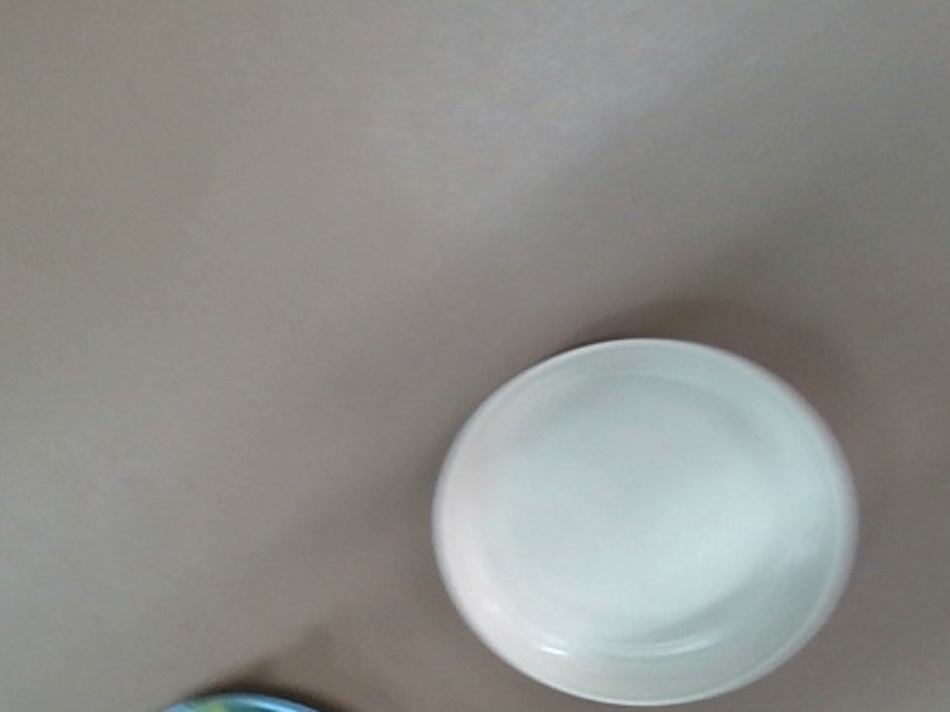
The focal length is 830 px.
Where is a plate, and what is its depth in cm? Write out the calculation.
Position in the image: (642, 514)
Opposite edges: (435, 522), (854, 522)
Apparent size = 854 - 435 = 419 px
Actual size: about 20.3 cm
Depth = focal length * actual size / apparent size = 830 * 20.3 / 419 = 40.2 cm
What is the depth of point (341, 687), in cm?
50.2
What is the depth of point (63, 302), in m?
0.444
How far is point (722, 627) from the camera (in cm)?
43.7
